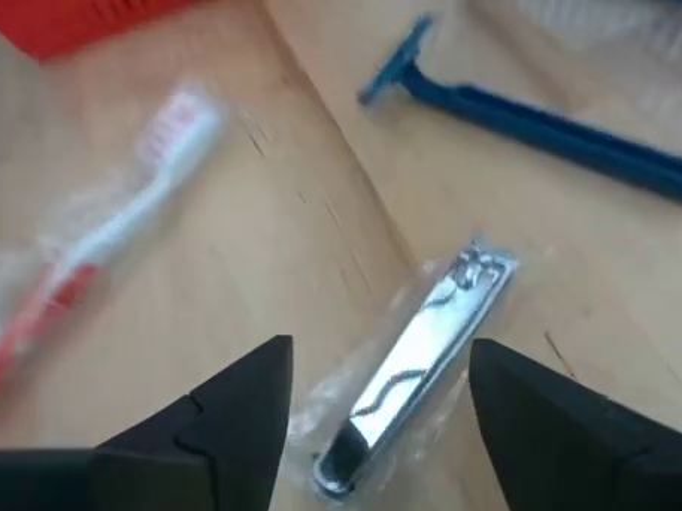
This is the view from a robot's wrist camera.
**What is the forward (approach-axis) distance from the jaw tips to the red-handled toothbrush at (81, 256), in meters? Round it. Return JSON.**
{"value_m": 0.06}

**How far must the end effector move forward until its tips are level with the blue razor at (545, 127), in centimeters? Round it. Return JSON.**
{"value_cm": 7}

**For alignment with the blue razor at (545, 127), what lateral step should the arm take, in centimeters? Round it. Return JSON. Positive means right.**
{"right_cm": 5}

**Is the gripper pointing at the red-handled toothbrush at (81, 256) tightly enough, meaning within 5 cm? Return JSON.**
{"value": false}

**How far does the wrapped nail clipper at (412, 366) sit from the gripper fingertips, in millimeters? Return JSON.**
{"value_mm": 22}

